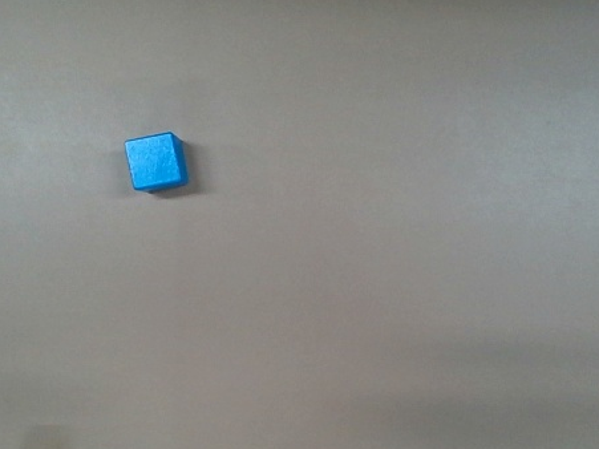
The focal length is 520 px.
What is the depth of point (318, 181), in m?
0.549
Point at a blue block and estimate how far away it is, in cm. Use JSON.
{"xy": [156, 156], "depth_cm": 50.5}
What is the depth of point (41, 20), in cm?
53.4
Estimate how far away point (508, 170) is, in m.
0.539
